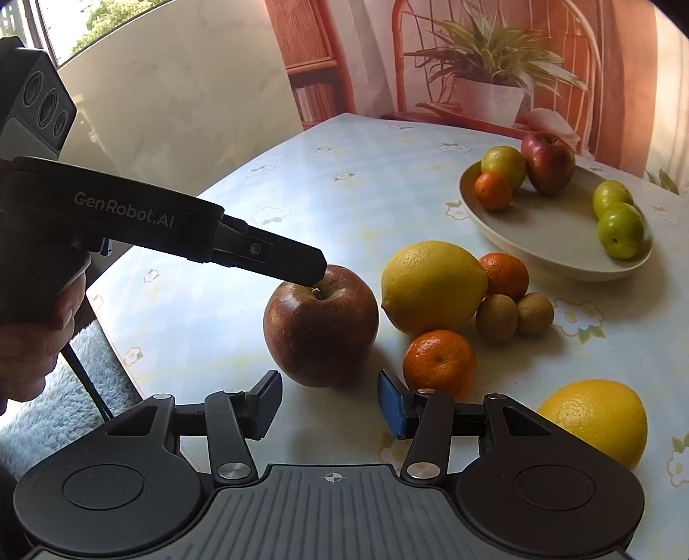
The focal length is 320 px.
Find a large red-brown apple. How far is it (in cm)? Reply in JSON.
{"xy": [319, 331], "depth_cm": 13.4}
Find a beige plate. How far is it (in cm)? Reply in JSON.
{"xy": [551, 232], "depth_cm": 22.5}
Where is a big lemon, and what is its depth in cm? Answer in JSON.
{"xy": [434, 284], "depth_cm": 15.8}
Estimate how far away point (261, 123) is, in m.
0.92
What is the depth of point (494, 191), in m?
0.24
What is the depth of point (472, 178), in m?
0.27
